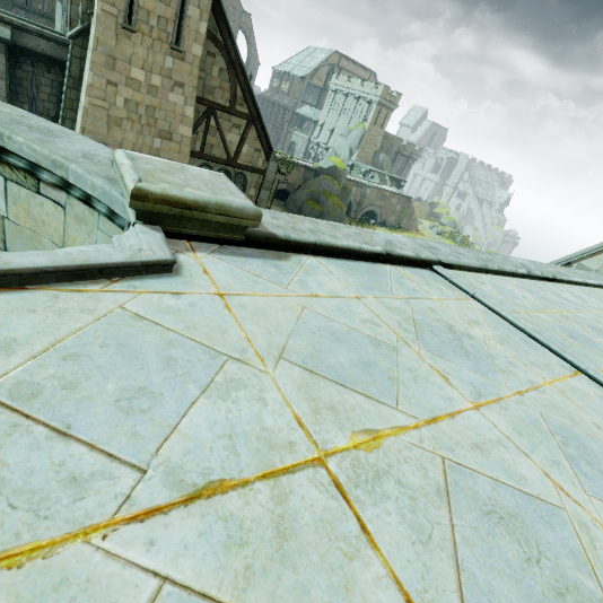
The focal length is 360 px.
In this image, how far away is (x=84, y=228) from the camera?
333 cm

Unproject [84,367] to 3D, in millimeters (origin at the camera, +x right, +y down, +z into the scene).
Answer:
(-873, 264, 1468)

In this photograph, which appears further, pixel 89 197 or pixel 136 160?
pixel 89 197

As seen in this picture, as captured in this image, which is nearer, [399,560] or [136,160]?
[399,560]

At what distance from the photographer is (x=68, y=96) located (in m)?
13.8

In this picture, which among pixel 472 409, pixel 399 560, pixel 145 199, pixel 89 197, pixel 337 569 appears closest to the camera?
pixel 337 569

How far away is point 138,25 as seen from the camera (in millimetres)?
12451

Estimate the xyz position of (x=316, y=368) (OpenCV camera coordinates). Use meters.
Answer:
(0.09, 0.37, 2.00)

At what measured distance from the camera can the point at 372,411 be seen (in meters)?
1.85

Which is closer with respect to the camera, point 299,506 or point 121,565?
point 121,565

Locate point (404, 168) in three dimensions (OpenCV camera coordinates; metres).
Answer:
(18.93, -24.34, 65.56)

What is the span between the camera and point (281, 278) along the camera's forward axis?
9.34ft

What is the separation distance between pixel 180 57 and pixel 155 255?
1482cm

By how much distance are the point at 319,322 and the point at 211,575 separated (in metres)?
1.61

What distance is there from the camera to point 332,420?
1698 mm

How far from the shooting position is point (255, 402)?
1.63m

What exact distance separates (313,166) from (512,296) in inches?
1584

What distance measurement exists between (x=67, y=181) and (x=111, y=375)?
98.5 inches

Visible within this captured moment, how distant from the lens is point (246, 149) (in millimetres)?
18908

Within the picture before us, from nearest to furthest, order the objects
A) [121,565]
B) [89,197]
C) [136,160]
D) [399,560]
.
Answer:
[121,565], [399,560], [136,160], [89,197]

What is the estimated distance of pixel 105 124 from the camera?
13434 millimetres

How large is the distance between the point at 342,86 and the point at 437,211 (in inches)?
1116

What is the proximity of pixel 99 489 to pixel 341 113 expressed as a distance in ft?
220
